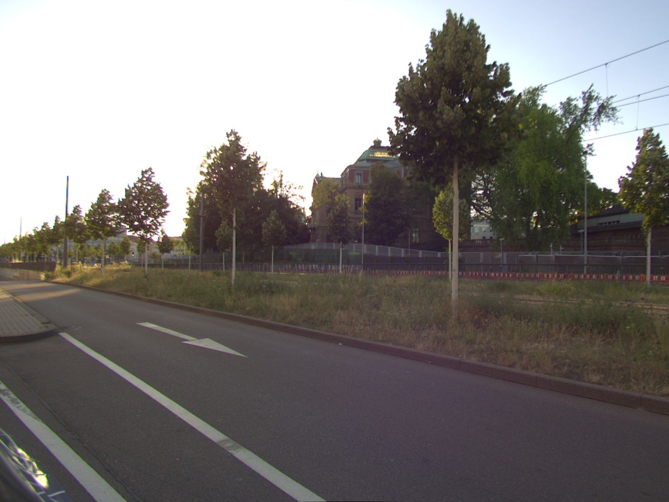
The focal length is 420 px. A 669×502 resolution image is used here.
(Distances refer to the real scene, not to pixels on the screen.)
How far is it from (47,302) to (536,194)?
4358 centimetres

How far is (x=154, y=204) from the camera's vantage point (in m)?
22.8

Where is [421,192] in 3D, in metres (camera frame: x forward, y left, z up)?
(66.53, -14.06, 9.23)

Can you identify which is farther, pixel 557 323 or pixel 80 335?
pixel 80 335

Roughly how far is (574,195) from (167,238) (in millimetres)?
54469

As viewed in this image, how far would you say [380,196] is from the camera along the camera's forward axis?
62.0 meters

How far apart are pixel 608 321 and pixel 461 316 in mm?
2493

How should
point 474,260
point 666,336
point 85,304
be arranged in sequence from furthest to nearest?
point 474,260, point 85,304, point 666,336

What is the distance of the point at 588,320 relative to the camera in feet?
22.7

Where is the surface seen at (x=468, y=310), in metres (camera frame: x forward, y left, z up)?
(7.01, -2.29, -0.99)

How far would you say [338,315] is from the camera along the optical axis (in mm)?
9329

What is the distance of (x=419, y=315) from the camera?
9529 mm

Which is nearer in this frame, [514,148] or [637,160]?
[514,148]

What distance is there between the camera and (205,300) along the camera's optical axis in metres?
14.1

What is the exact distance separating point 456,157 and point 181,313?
835 centimetres

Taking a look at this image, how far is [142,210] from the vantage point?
22451mm

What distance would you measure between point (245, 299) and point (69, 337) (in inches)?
224

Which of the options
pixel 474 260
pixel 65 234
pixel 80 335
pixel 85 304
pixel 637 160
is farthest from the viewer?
pixel 474 260

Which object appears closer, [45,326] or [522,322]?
[522,322]

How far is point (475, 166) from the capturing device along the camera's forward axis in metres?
7.89

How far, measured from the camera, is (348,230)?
3290 cm

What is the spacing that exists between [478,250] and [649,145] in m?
43.0

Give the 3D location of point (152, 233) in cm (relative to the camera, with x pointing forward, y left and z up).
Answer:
(2371, 1008, 95)
